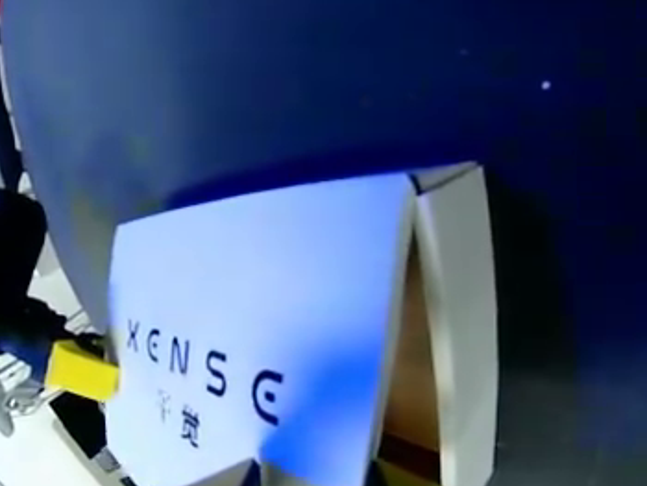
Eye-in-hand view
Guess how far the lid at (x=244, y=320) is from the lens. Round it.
5 inches.

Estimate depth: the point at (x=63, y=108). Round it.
12 inches.

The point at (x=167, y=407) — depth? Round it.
6 inches.

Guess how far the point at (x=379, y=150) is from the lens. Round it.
5 inches.

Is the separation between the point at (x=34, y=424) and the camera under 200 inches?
Yes.

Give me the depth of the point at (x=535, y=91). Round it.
4 inches.

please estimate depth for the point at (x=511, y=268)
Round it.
5 inches.

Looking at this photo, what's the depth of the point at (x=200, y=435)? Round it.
5 inches.

